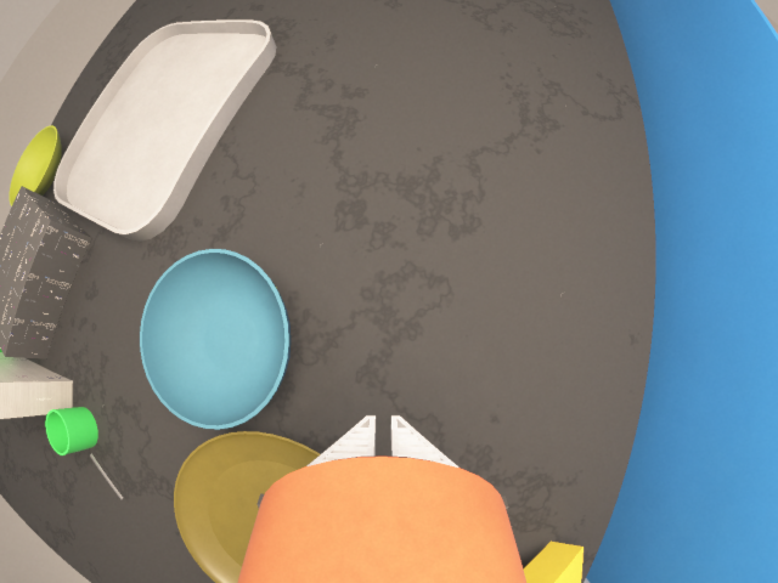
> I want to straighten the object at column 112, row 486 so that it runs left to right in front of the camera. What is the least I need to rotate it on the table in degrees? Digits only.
42
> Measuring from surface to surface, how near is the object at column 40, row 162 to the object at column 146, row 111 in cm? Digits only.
1.3
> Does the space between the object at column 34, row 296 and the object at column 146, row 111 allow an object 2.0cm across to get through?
Nope.
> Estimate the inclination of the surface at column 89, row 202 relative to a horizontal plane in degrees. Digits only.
0
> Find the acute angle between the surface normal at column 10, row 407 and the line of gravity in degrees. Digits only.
90
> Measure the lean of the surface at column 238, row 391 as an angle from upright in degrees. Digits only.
53
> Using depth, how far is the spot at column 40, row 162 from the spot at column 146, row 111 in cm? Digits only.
25.4
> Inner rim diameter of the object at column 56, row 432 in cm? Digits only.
4.6
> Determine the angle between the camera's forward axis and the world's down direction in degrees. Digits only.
10
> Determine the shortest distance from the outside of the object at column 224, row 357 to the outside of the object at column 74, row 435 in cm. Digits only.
14.9
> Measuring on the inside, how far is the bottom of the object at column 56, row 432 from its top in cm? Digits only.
4.0
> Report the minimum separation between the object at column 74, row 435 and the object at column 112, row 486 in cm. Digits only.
0.7
